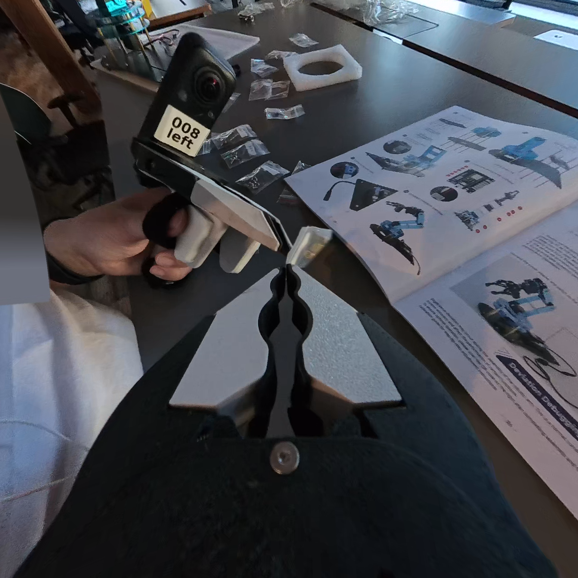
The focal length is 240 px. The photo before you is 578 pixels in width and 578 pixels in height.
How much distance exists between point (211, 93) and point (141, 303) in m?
0.20

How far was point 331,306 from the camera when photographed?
10.0 cm

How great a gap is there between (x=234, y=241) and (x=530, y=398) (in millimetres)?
239

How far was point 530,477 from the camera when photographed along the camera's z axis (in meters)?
0.15

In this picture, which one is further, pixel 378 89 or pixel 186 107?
pixel 378 89

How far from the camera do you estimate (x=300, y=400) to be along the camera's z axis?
0.592 feet

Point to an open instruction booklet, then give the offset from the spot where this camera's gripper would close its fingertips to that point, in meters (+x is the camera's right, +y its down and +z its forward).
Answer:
(438, 200), offset (0.154, -0.077, 0.094)

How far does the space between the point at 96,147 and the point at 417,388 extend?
2168mm

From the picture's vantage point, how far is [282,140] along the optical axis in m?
0.35

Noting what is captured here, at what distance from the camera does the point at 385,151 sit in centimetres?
31.4

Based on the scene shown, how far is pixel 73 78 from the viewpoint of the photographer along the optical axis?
267.9 centimetres

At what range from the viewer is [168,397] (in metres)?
0.07

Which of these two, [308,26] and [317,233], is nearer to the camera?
[317,233]

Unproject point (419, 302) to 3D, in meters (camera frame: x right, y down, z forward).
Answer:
(0.111, 0.012, 0.207)

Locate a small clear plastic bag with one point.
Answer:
(308, 248)

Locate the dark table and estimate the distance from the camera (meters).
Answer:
(391, 78), 0.414 meters

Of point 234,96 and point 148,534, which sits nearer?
point 148,534

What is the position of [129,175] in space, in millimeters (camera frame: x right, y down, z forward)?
(-228, -163, 348)

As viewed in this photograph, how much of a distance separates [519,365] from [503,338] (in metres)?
0.02

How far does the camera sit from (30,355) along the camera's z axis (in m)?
0.14
